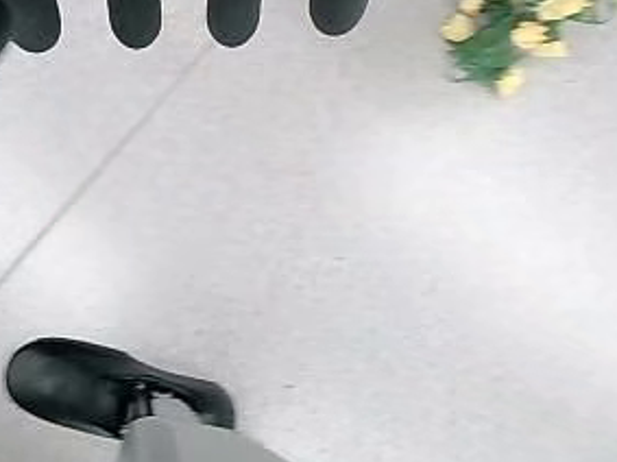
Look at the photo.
distance from camera to the point at (223, 203) ... 25.4 inches.
camera-to-point at (576, 343) distance ... 27.8 inches.
the point at (424, 450) depth (from camera) ... 26.1 inches.
the point at (565, 338) range from camera ... 27.7 inches.
the point at (321, 101) z-depth ... 26.8 inches.
measured depth of the point at (537, 412) ... 27.2 inches.
